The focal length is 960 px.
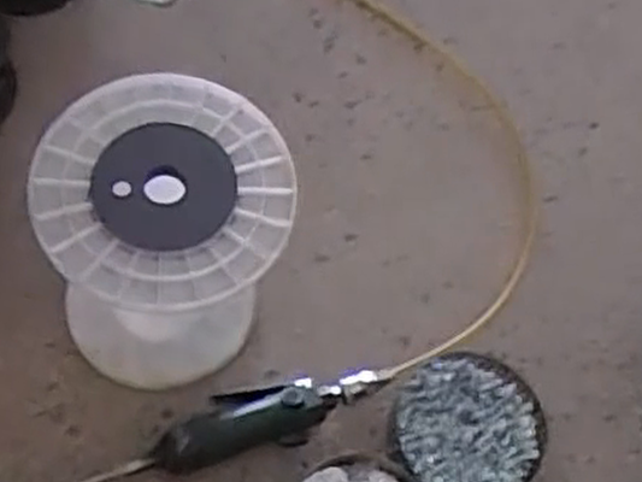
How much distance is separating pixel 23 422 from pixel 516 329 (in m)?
0.451

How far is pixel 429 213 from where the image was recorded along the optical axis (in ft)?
3.099

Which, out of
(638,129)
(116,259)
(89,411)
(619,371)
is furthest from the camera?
(638,129)

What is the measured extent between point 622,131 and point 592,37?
0.130 metres

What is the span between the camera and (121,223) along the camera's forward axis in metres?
0.673

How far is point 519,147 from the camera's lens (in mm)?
1008

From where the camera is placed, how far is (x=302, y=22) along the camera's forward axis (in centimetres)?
101.9

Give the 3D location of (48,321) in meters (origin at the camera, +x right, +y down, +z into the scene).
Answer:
(-0.239, 0.070, 0.839)

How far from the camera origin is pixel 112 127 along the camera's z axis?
700 millimetres

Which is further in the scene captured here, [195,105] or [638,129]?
[638,129]

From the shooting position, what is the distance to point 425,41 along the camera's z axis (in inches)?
40.25

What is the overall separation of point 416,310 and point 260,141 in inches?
10.89

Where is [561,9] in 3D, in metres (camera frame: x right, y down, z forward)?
(0.278, -0.268, 1.105)

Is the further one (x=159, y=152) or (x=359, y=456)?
(x=359, y=456)

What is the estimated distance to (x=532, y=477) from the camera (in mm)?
846

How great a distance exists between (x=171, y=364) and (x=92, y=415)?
3.14 inches

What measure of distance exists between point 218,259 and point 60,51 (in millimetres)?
445

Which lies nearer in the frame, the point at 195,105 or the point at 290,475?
the point at 195,105

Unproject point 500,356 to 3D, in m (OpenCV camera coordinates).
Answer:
(0.161, 0.102, 0.881)

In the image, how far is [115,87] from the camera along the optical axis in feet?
2.325

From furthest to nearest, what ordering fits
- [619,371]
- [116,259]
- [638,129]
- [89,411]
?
[638,129] → [619,371] → [89,411] → [116,259]

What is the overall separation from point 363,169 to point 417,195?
0.197ft

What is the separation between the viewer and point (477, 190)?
38.13 inches
